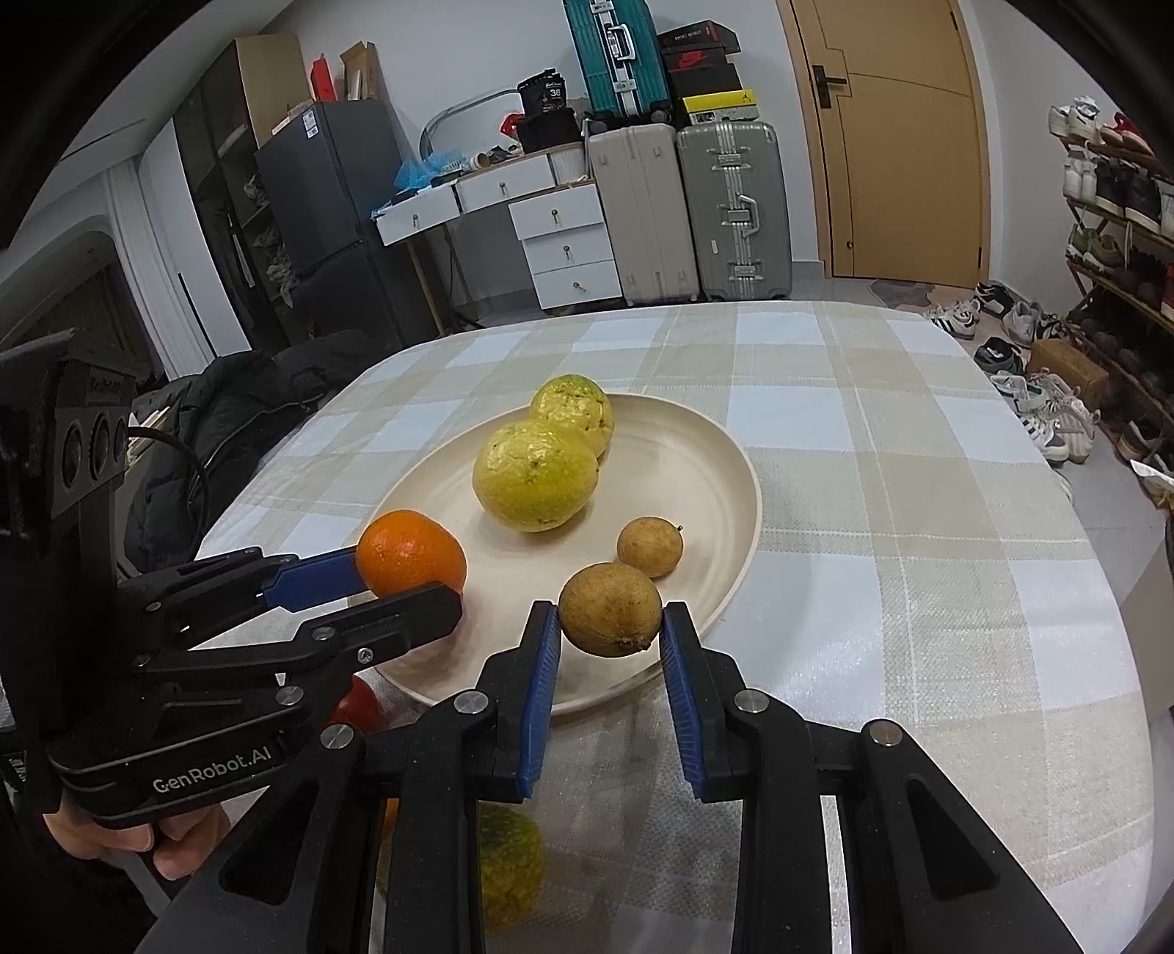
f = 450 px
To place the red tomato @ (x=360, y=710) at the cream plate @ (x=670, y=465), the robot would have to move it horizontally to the right in the image.
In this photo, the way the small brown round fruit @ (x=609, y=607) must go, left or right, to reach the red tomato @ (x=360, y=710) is left.
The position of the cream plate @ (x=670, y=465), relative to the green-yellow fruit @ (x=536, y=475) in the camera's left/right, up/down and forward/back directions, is 6.3cm to the right, 0.8cm up and 4.6cm forward.
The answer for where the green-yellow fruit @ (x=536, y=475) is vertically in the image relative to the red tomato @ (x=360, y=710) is up.
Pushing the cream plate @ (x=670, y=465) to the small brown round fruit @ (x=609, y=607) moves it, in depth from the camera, closer
